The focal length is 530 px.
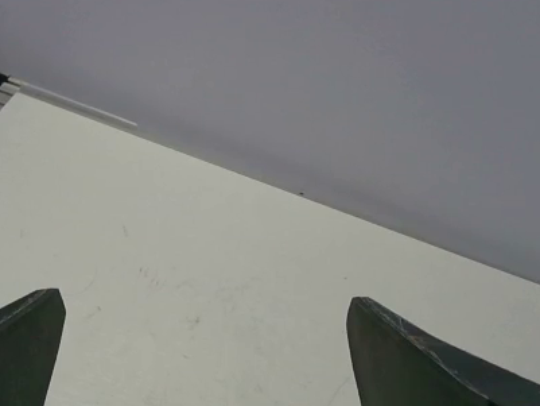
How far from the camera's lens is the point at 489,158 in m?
0.77

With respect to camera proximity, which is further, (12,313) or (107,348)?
(107,348)

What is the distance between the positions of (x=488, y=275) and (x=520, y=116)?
0.771 ft

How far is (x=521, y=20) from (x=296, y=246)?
368mm

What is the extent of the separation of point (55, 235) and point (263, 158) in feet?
1.13

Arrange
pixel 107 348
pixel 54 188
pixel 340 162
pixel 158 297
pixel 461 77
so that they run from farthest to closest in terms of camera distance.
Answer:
pixel 340 162 > pixel 461 77 > pixel 54 188 > pixel 158 297 > pixel 107 348

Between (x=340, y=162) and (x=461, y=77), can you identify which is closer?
(x=461, y=77)

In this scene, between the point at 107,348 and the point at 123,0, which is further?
the point at 123,0

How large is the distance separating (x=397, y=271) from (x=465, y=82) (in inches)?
9.97

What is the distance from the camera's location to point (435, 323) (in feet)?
2.18

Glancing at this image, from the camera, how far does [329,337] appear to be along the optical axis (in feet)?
1.86

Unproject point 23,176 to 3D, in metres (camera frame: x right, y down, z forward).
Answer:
(-0.272, -0.030, 0.565)

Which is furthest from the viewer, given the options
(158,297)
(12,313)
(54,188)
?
(54,188)

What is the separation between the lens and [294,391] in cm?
49.2

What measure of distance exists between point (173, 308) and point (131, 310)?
0.04 meters

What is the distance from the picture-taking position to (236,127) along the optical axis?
29.46 inches

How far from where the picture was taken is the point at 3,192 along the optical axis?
532 millimetres

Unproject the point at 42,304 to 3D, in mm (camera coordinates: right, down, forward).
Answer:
(-58, 26, 129)

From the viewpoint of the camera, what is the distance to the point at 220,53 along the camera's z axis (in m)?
0.69

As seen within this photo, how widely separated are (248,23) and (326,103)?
146mm

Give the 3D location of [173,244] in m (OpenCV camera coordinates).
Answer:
(-0.108, 0.046, 0.579)

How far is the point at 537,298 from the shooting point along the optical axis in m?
0.82

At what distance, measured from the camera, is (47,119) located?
0.66m
